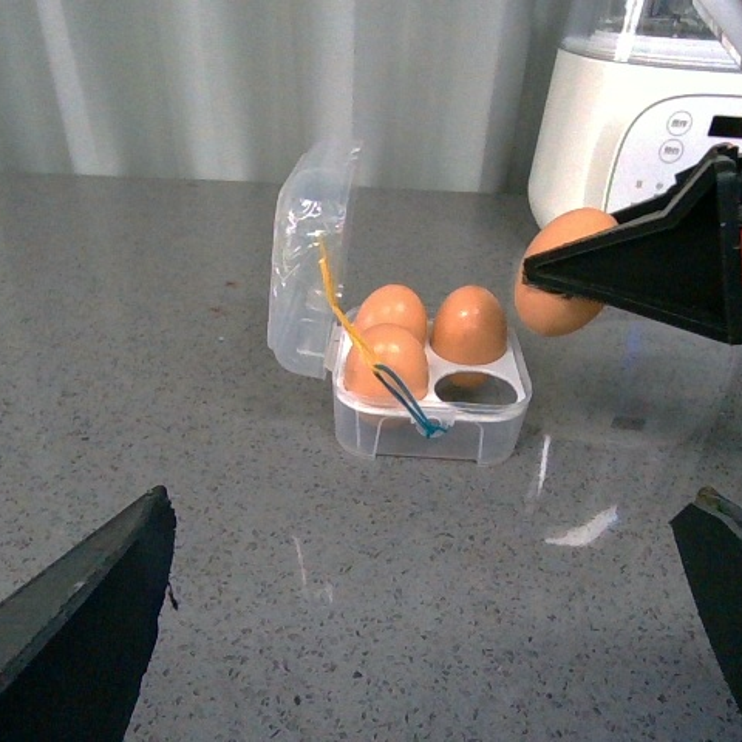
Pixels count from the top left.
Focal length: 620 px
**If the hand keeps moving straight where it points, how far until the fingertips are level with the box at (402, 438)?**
Approximately 16.8 cm

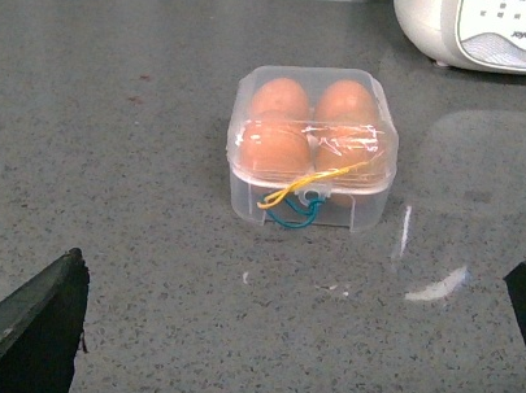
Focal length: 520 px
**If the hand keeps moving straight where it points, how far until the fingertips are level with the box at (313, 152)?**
Approximately 17.7 cm

